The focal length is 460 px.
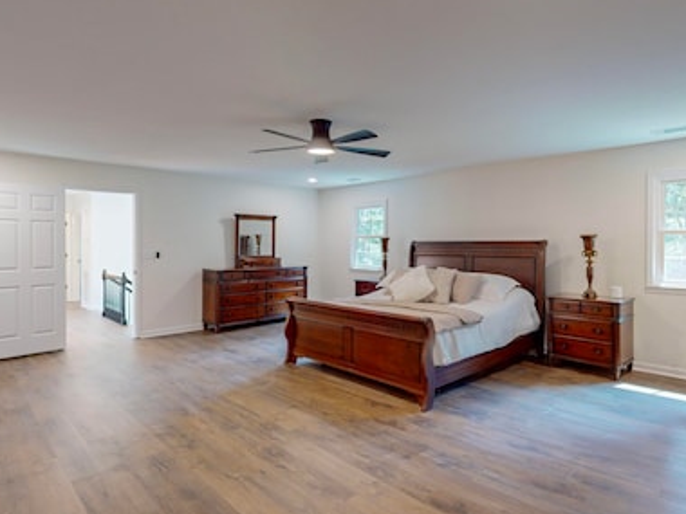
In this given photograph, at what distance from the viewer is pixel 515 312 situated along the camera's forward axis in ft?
16.0

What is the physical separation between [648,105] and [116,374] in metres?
5.40

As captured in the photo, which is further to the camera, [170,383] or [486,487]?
[170,383]

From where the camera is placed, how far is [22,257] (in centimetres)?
572

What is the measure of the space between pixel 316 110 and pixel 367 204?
430 centimetres

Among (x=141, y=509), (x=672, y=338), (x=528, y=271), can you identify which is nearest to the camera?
(x=141, y=509)

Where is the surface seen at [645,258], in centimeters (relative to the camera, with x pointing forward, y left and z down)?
(465, -318, 2)

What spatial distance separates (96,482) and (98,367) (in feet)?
8.94

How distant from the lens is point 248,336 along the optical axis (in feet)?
22.1

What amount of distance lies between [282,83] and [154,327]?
4.93 m

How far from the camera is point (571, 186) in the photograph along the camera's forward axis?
17.0ft

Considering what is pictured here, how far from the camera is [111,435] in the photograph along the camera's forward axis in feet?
11.3

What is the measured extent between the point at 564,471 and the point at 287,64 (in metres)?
2.91

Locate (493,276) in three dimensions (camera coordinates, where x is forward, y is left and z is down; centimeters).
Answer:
(535, -179, 23)

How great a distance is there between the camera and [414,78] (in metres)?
2.87

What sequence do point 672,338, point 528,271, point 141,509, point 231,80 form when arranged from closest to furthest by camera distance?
point 141,509
point 231,80
point 672,338
point 528,271

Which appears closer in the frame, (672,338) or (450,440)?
(450,440)

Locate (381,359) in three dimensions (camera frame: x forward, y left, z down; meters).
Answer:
(4.27, -0.37, 0.94)

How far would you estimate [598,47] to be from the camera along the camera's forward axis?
7.66 feet

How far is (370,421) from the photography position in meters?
3.59

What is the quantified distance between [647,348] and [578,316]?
810 millimetres

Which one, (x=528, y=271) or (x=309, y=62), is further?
(x=528, y=271)

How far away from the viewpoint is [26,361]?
5.56m
